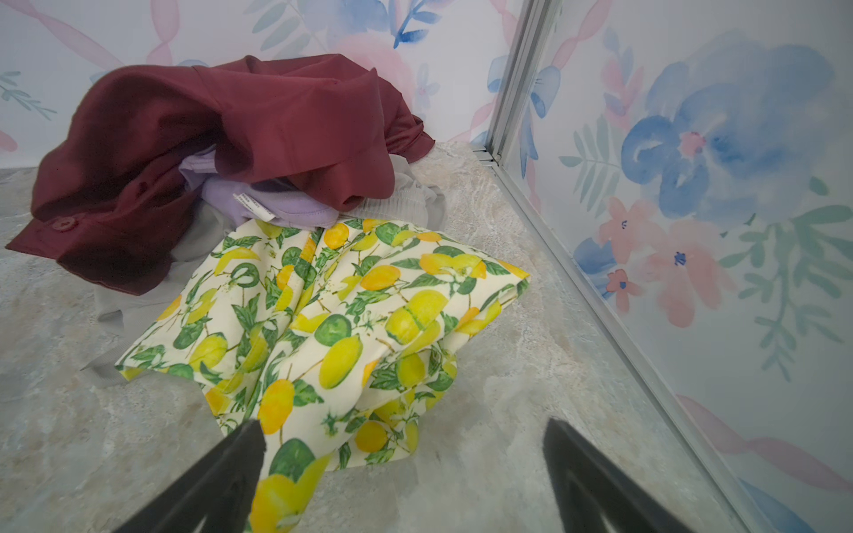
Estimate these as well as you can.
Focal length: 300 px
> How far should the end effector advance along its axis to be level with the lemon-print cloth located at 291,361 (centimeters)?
Around 5.0 cm
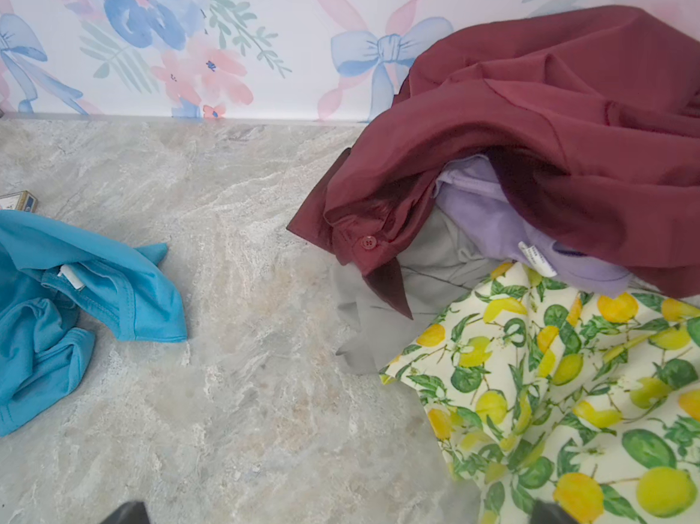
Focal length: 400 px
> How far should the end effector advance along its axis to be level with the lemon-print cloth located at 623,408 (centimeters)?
Around 11.3 cm
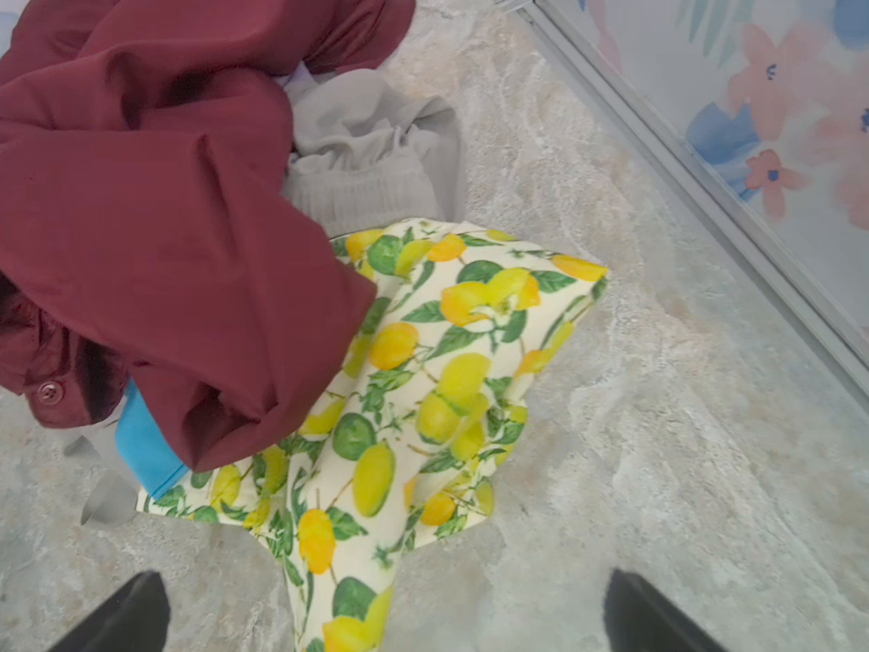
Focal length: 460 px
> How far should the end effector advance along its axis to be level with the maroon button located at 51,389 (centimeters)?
Around 14.1 cm
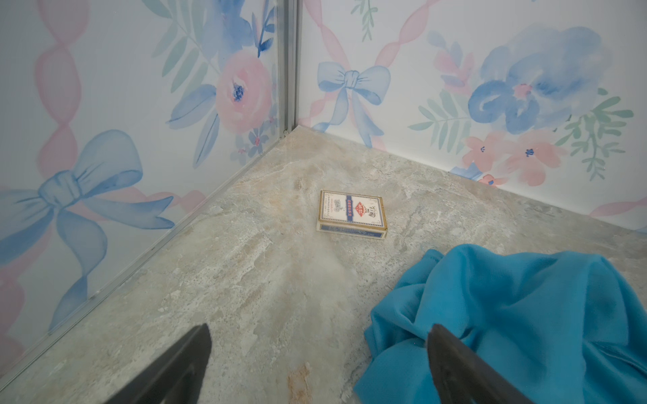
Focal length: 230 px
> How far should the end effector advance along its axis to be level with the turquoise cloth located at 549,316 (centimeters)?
Around 3.1 cm
